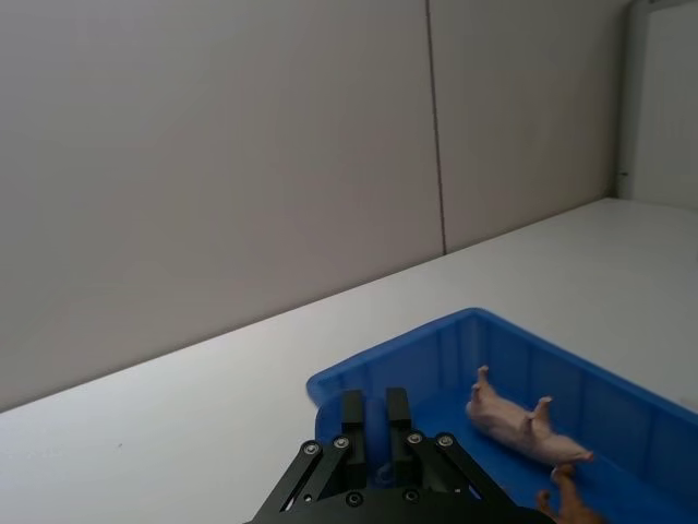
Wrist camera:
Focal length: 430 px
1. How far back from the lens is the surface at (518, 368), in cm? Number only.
34.8
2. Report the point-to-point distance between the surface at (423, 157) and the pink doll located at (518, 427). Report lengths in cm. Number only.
42.0
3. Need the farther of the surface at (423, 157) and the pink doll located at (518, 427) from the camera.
surface at (423, 157)
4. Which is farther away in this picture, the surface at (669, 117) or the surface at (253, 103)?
surface at (669, 117)
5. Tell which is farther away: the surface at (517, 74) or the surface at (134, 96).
surface at (517, 74)
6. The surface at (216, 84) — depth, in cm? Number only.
47.2
